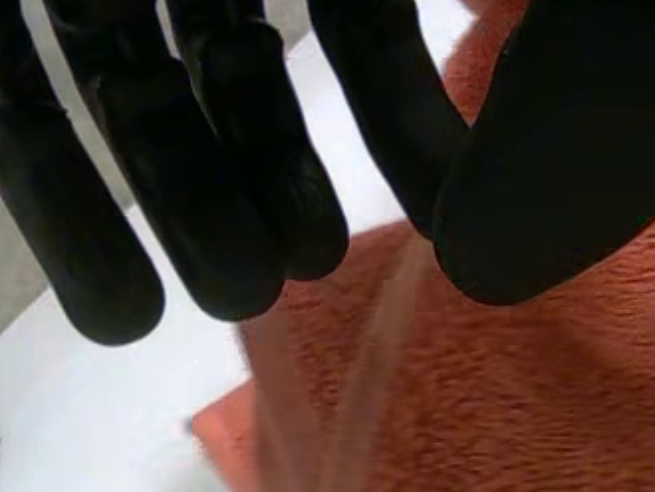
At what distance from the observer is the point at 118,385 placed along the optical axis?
1.035 feet

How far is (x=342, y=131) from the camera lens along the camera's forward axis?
1.274 ft

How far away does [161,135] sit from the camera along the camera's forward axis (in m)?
0.12

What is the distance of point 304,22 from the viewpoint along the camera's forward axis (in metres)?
0.68

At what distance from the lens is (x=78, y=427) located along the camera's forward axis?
30.9 cm

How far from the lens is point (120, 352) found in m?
0.35

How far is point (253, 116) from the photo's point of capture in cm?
13.2

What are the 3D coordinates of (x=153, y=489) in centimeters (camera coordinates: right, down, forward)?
(-5.3, 7.5, 23.3)

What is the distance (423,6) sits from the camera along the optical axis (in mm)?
481

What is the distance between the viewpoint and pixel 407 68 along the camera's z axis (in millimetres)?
138

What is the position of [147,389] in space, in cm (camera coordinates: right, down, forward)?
(-6.9, 5.5, 29.3)
